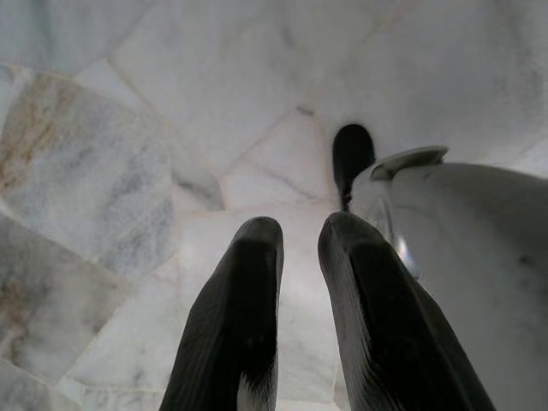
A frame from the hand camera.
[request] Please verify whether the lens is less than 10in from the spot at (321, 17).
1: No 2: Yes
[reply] 1: No
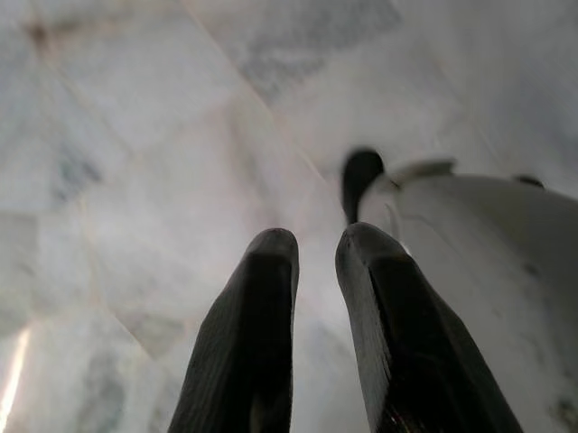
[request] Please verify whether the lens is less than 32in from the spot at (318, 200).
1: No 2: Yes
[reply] 2: Yes
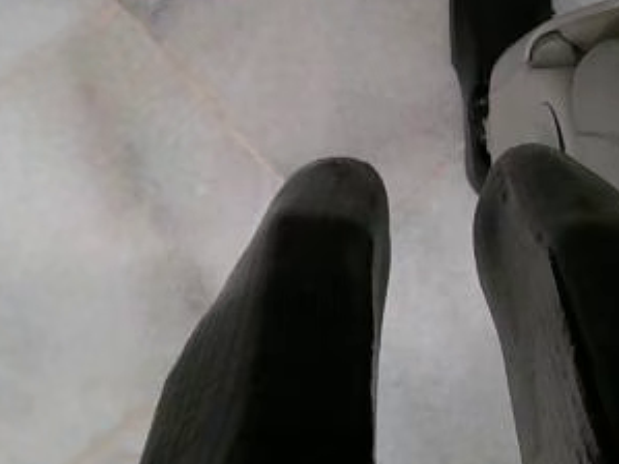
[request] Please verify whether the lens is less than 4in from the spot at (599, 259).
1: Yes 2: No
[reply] 1: Yes
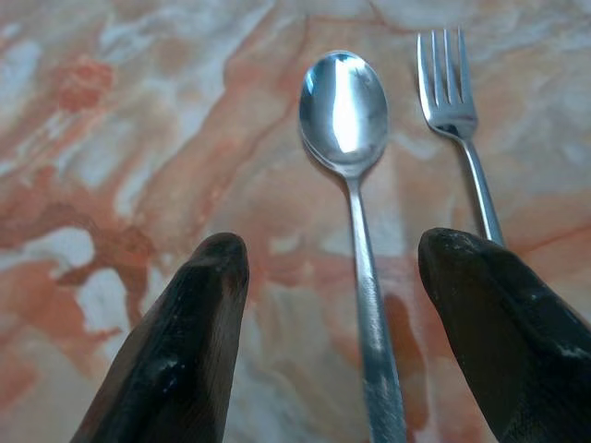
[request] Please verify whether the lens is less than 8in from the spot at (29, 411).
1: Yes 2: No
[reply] 1: Yes
